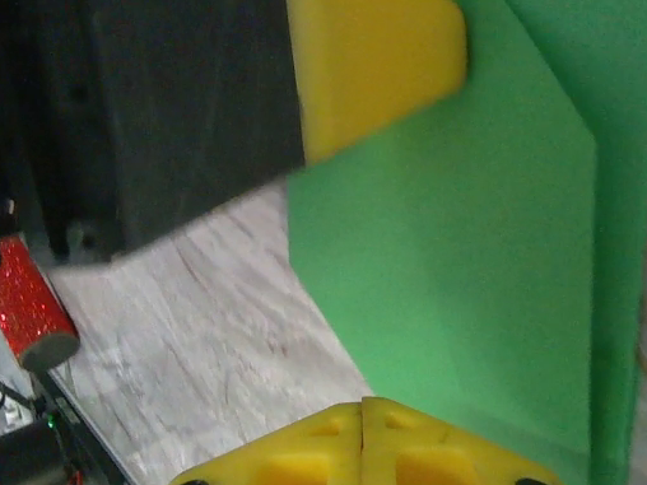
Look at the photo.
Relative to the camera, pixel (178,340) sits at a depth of 9 inches.
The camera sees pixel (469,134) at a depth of 4 inches.
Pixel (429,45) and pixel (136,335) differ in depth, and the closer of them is pixel (429,45).
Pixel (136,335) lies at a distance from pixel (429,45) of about 10 inches.
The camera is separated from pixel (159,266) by 9 inches.
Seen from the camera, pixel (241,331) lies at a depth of 8 inches.
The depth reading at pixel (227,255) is 7 inches.
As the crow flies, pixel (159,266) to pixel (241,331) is 3 inches.
